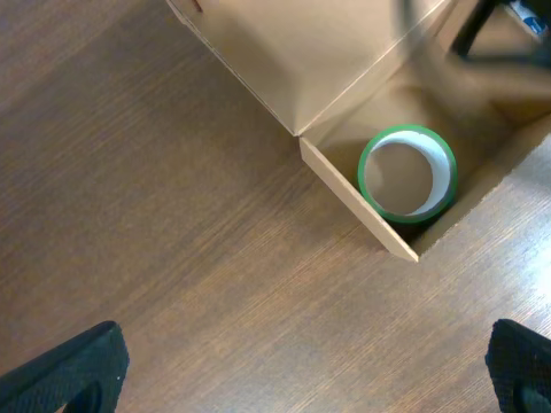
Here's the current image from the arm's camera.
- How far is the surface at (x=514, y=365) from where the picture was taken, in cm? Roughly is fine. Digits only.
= 8
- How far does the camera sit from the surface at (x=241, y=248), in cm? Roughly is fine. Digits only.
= 39
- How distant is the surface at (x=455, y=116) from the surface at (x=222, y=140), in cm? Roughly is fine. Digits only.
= 25
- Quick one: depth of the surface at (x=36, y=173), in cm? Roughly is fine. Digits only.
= 42
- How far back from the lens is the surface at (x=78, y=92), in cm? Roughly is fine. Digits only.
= 42
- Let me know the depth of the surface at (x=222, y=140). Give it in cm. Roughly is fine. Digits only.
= 40
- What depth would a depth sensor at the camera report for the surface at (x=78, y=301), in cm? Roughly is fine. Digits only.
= 41
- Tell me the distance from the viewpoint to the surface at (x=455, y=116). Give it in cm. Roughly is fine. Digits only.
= 37
